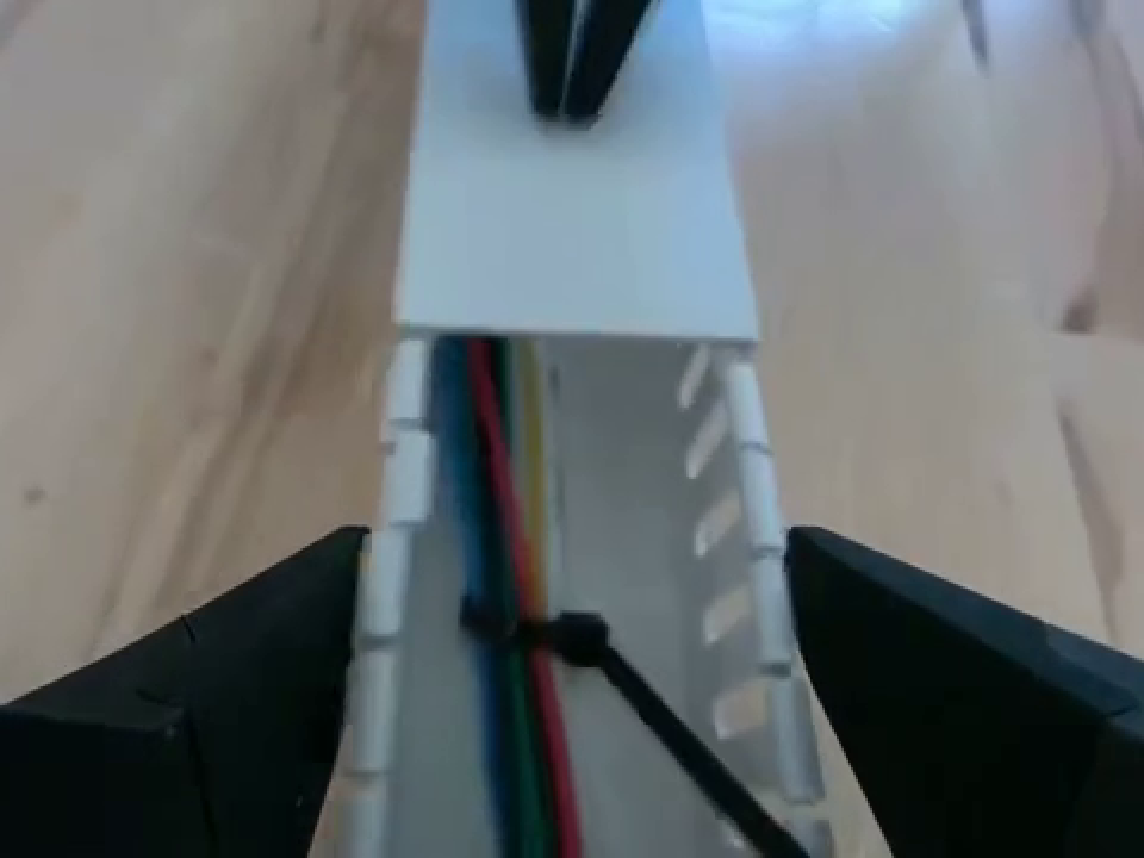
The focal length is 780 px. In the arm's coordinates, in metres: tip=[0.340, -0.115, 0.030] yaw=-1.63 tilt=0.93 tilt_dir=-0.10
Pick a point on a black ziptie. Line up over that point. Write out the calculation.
Black ziptie: pixel (549, 637)
Where the gripper would land: (543, 636)
Gap right in the picture ≈ 0.001 m
Gap up in the picture ≈ -0.001 m
Picture right, in the arm's axes = (cos(yaw), sin(yaw)) = (cos(-1.63), sin(-1.63)) = (-0.059, -0.998)
Picture up, in the arm's axes = (-sin(yaw), cos(yaw)) = (0.998, -0.059)
Move = gap right × picture right + gap up × picture up = 0.001 × (-0.059, -0.998) + (-0.001) × (0.998, -0.059) = (-0.001, -0.001) m
Goal = tip + move = (0.340, -0.115) + (-0.001, -0.001) = (0.339, -0.116) m
Distance to move = √((-0.001)² + (-0.001)²) = 0.001 m
Lined up to begin with (within 0.02 m)? 0.001 < 0.02, so yes
